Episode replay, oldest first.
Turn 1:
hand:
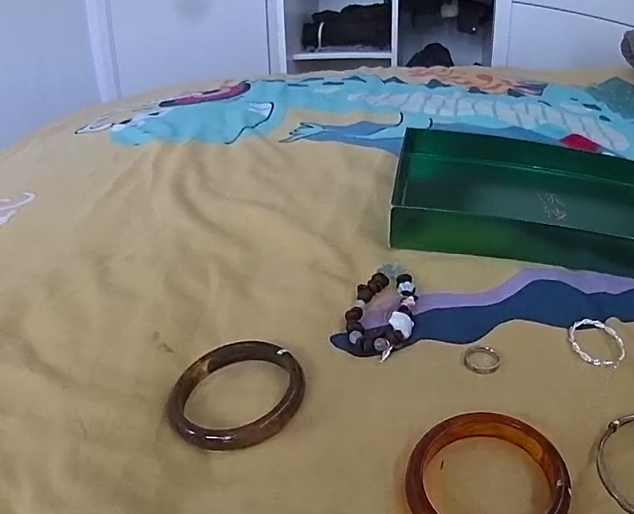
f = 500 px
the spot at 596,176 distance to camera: 512 millimetres
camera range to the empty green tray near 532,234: 345 millimetres
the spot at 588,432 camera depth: 218 millimetres
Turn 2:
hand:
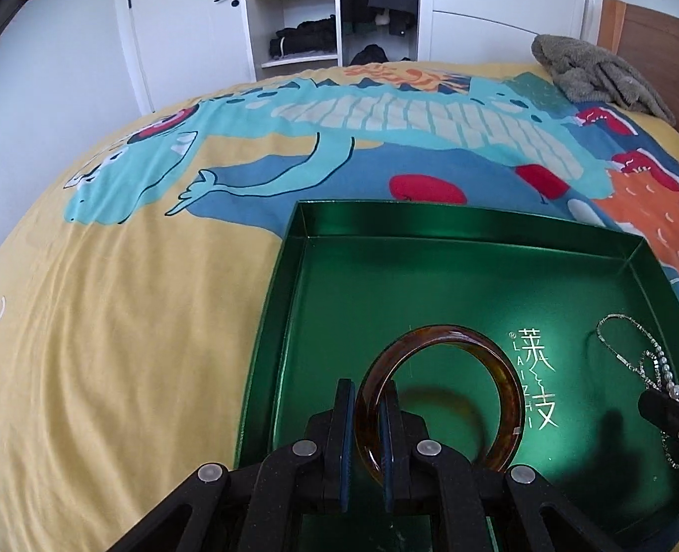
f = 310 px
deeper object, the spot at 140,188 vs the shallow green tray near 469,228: the spot at 140,188
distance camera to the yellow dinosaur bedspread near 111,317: 192 millimetres
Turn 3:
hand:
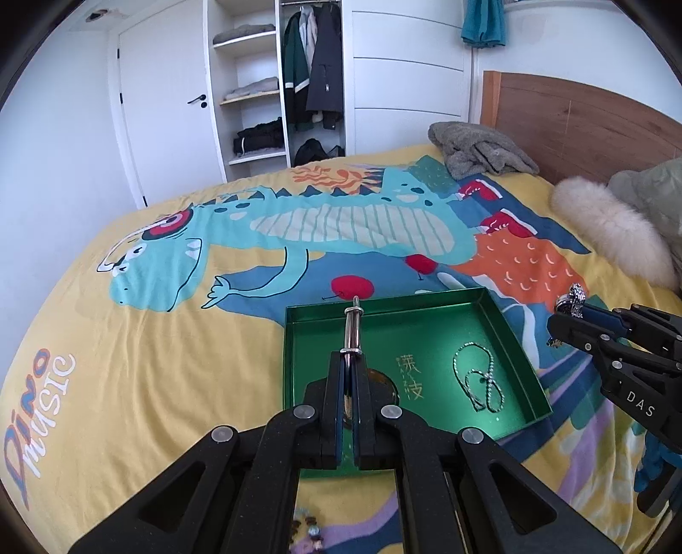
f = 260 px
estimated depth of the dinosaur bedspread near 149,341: 331 millimetres
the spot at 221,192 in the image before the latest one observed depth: 281 millimetres
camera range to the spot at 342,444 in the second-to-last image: 74 millimetres
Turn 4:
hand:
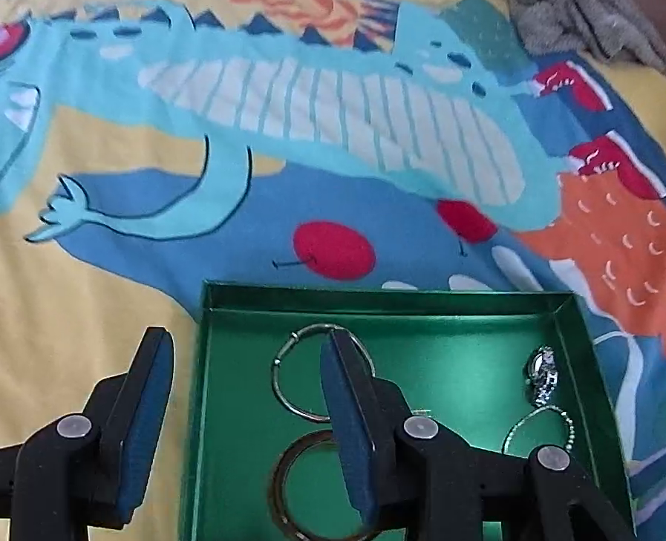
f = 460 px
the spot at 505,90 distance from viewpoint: 604 millimetres
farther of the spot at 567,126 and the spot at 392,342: the spot at 567,126
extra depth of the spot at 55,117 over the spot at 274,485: 165 millimetres
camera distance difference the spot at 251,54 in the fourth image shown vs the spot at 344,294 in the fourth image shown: 229 millimetres
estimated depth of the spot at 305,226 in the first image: 413 millimetres
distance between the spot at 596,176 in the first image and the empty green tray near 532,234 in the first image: 245 millimetres
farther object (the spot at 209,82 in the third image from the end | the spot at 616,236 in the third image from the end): the spot at 209,82 in the third image from the end
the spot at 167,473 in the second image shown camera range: 121 millimetres
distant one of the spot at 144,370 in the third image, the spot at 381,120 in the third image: the spot at 381,120 in the third image
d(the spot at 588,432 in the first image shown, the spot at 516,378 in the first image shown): 52 millimetres
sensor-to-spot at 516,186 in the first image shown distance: 483 millimetres
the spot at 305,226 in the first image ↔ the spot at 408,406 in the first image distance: 203 millimetres
